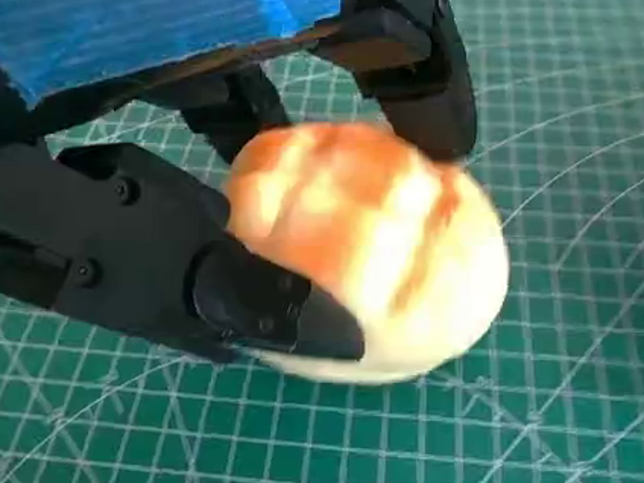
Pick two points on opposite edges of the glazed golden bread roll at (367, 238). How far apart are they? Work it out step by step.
True size: about 6.5 cm
Edges: (347, 124), (393, 379)
Size in pixels = sqrt((393 - 347)^2 + (379 - 124)^2) = 259 px
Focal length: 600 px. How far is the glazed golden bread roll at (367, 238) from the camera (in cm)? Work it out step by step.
Depth = focal length * true size / size in pixels = 600 * 6.5 / 259 = 15.1 cm
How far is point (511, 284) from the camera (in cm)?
18.1
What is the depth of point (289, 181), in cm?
14.1
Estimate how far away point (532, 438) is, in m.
0.154
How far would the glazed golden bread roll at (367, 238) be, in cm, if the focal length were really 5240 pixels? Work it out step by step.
Depth = focal length * true size / size in pixels = 5240 * 6.5 / 259 = 131.5 cm
